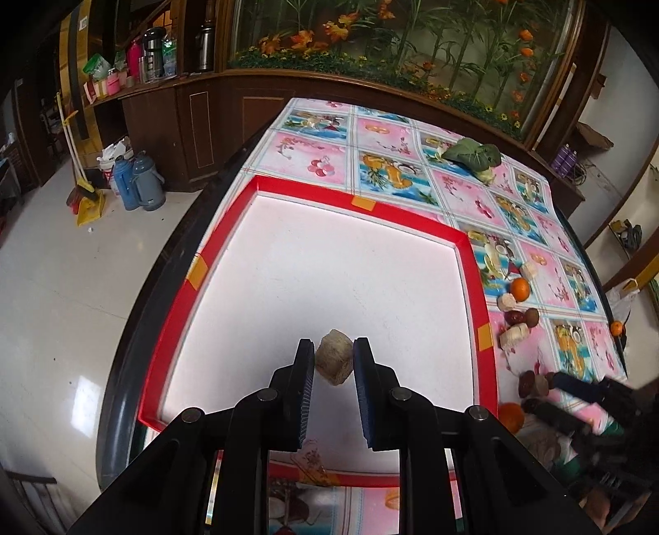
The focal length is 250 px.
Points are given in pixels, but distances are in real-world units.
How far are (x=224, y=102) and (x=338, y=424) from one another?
1470mm

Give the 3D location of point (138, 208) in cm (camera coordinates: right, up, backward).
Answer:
(-122.4, 45.7, -119.6)

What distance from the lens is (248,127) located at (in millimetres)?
1157

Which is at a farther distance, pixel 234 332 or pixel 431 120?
pixel 431 120

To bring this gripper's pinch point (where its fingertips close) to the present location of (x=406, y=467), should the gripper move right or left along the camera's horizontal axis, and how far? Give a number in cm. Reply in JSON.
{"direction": "right", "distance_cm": 1.7}

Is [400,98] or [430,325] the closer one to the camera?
[430,325]

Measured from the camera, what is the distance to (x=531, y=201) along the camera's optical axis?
486 millimetres

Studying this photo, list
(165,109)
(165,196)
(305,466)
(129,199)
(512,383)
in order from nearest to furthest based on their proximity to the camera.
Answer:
(305,466) < (512,383) < (165,109) < (129,199) < (165,196)

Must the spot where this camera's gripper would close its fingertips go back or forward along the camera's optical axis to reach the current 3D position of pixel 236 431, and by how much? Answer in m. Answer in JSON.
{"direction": "back", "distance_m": 0.075}

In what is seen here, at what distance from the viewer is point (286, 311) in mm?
203

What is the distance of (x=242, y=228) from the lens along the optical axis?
0.244 m

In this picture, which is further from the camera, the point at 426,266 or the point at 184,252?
the point at 426,266

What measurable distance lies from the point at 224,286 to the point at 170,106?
51.98 inches

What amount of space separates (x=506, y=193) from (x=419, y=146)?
0.755ft

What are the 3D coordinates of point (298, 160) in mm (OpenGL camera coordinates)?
(-52, 178, -342)

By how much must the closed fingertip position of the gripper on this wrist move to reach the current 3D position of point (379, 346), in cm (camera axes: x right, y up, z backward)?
(3.8, -1.9, -6.9)

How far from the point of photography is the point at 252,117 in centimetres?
110.4

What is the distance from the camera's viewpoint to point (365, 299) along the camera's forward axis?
22.3 cm

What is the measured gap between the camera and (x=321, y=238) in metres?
0.254

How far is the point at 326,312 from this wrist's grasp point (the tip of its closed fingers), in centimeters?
7.9

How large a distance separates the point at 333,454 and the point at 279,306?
12.4 cm

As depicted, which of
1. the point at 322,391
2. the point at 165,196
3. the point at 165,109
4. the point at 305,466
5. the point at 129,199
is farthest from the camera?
the point at 165,196

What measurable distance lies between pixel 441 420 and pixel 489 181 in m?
0.534

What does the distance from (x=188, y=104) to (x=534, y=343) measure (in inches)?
60.87

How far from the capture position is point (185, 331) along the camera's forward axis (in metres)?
0.173

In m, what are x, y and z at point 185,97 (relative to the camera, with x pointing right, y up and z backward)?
(-0.742, 0.924, -0.859)

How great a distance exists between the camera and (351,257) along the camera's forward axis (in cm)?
24.8
